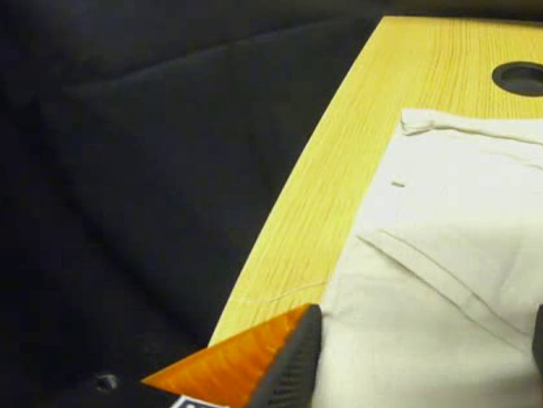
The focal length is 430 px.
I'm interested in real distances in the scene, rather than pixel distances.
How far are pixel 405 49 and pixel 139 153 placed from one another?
1.149 ft

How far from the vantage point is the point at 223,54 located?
406 millimetres

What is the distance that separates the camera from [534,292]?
5.43 inches

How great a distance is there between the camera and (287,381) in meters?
0.12

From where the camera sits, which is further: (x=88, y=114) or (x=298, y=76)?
(x=88, y=114)

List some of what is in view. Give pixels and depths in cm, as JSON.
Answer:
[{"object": "wooden table", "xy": [437, 55], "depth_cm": 30.8}]

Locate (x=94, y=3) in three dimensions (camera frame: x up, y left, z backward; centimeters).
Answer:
(21.2, 20.8, -36.7)

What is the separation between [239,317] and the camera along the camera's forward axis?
170 mm

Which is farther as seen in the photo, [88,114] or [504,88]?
[88,114]

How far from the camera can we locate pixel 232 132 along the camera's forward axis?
0.48 metres

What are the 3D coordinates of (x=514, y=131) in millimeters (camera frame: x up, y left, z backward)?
(45, -136, -202)

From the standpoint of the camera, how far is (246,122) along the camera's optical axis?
1.523 ft

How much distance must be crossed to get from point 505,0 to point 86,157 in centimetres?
53.6

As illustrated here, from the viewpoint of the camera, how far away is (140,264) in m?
0.58

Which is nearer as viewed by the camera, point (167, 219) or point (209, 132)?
point (209, 132)

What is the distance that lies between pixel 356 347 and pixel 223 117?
1.205ft

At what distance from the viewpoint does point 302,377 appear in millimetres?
130

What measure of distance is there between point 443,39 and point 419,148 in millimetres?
188
